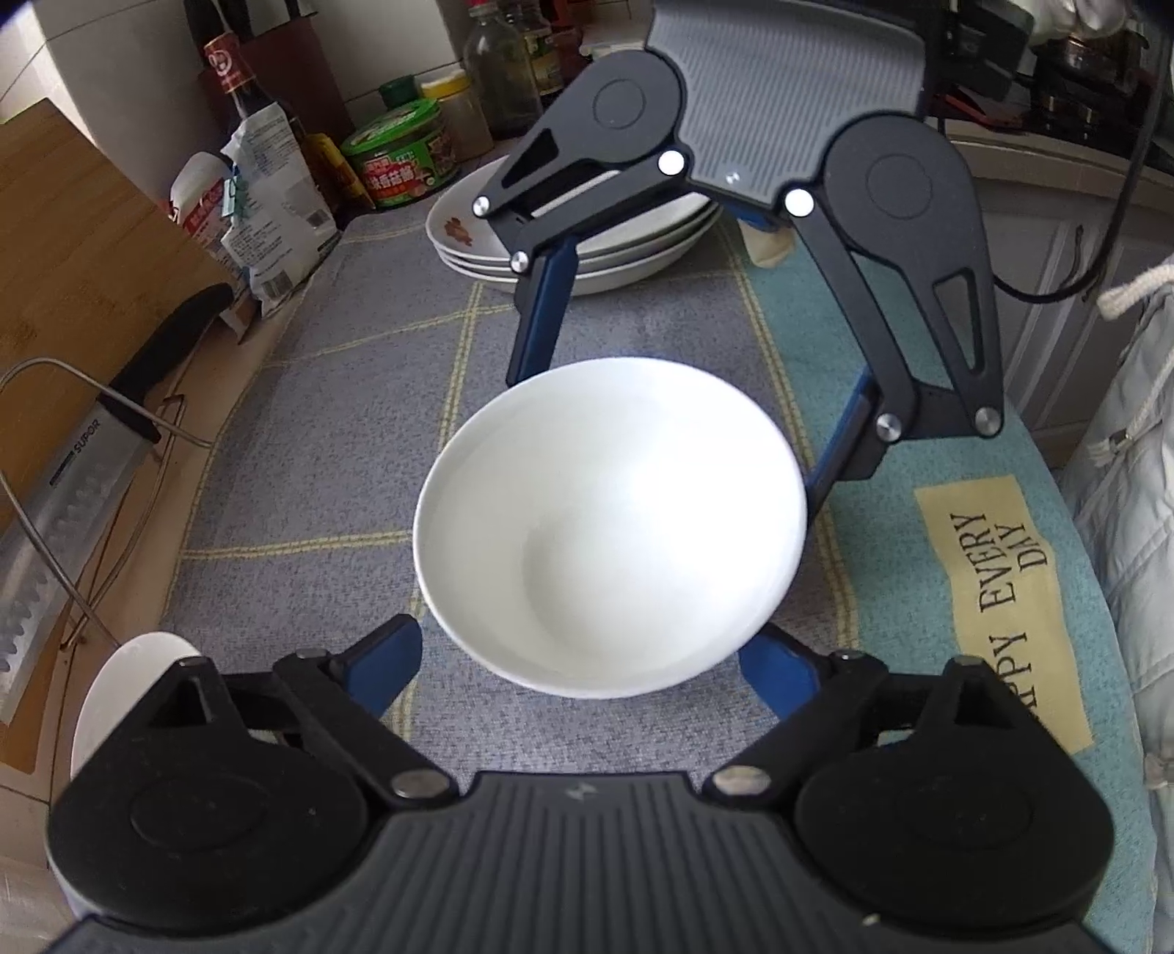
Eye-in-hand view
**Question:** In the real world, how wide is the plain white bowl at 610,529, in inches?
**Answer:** 4.0in.

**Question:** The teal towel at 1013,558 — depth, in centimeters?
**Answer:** 16.3cm.

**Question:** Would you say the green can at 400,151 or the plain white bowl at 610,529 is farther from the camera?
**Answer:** The green can.

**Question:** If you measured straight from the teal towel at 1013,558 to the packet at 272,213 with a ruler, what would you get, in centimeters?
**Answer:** 53.2cm.

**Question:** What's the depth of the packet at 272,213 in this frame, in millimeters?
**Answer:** 359mm.

